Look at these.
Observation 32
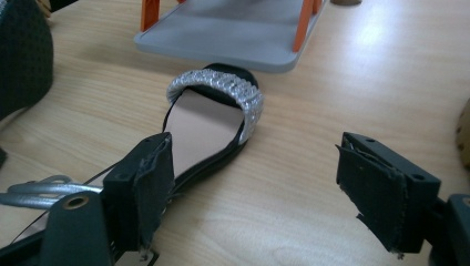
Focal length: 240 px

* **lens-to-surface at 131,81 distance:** 11.8 inches
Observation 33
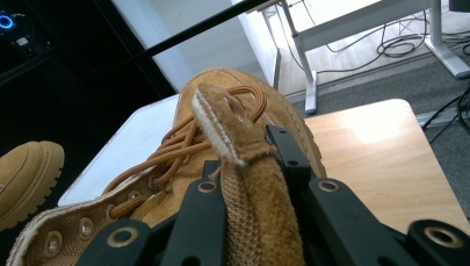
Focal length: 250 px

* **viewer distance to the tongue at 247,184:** 2.8 inches
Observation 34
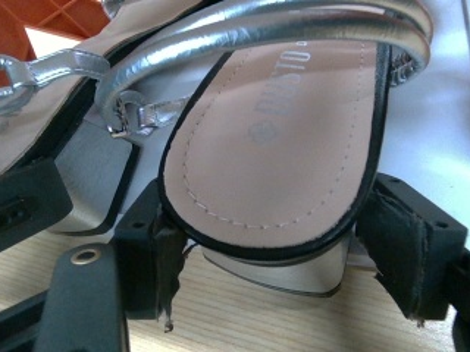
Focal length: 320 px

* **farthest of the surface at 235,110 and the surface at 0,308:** The surface at 0,308
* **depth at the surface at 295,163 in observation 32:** 7.8 inches
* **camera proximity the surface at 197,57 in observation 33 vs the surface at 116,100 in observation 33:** The surface at 116,100 in observation 33
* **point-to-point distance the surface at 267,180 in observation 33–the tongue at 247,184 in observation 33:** 0.2 inches
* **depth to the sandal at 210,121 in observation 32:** 8.5 inches
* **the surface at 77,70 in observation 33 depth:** 56.3 inches
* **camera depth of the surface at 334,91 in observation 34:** 3.4 inches
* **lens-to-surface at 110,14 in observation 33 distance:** 54.2 inches
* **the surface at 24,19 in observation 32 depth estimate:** 10.1 inches
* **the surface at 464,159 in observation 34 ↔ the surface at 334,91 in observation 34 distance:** 2.4 inches
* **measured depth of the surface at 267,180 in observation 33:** 2.8 inches
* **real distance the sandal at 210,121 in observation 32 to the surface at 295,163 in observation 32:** 3.2 inches
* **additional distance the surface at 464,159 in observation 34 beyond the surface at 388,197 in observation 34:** 1.2 inches
